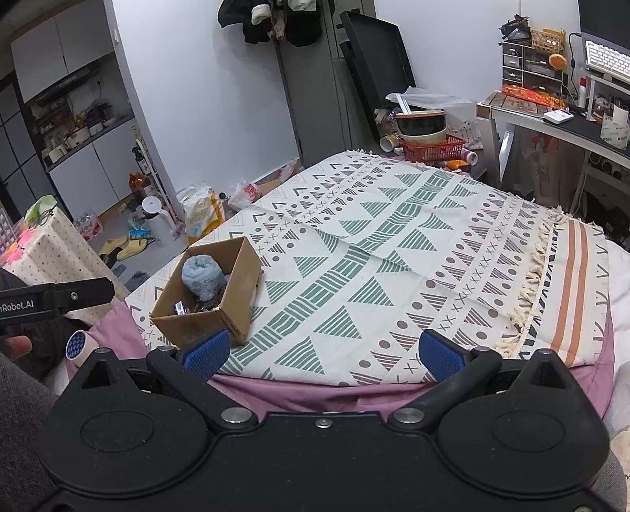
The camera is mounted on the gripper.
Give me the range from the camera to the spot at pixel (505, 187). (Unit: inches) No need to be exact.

38 in from the camera.

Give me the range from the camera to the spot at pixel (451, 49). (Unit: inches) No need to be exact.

34 in from the camera.

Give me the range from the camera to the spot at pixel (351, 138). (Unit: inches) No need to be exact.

63 in from the camera.

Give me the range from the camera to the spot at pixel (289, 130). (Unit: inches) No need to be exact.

73 in from the camera.

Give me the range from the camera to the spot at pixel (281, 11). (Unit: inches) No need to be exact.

43 in from the camera.

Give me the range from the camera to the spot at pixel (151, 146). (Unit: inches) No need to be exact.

53 in from the camera.

